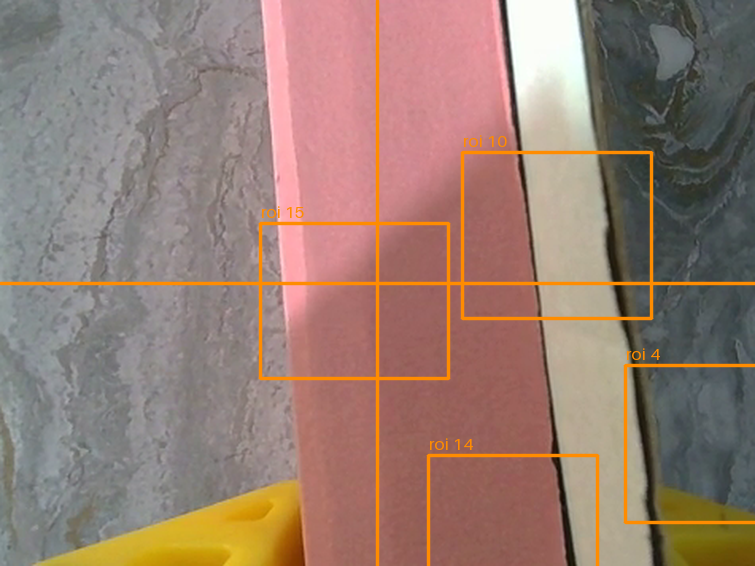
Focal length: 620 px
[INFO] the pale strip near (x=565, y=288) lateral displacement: right: 10 millimetres
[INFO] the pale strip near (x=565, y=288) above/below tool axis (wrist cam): up: 44 millimetres
